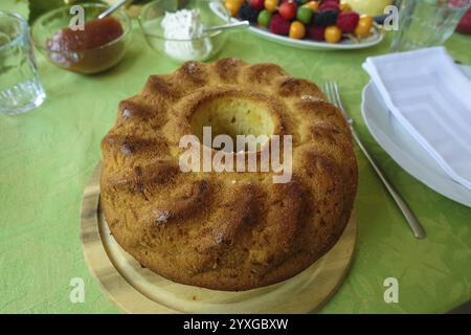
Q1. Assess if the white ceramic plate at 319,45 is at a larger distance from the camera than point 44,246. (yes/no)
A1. yes

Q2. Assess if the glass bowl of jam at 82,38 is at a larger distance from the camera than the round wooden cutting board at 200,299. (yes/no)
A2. yes

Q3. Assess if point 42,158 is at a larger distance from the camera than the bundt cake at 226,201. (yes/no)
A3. yes

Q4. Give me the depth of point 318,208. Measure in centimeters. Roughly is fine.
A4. 53 centimeters

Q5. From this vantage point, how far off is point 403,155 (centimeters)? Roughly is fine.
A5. 61 centimeters

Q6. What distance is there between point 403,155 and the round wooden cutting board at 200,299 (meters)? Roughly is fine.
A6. 0.26 meters

